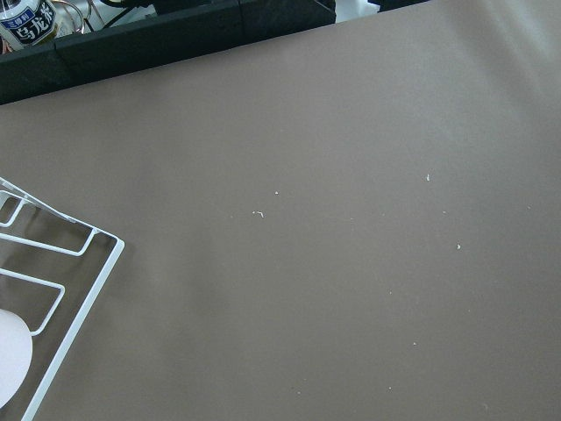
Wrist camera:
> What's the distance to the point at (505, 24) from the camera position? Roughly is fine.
450 millimeters
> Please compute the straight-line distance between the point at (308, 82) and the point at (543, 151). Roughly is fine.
242 millimeters
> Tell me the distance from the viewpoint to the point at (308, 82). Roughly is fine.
428 millimeters
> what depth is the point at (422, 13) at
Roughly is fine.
456 millimeters
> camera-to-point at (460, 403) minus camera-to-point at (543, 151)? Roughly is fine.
-72 millimeters
